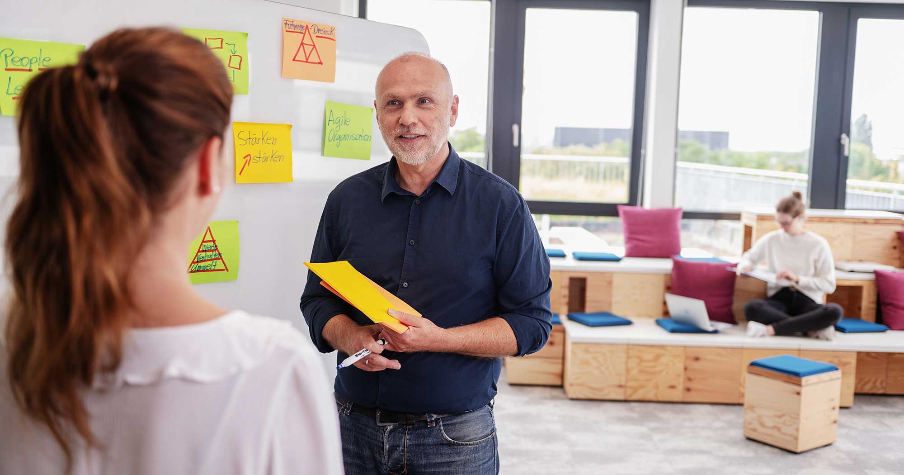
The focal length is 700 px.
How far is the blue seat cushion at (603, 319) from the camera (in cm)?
419.1
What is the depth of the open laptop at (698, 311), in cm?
407.4
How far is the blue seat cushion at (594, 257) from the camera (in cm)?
450.4
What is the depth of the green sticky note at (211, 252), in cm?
177.1
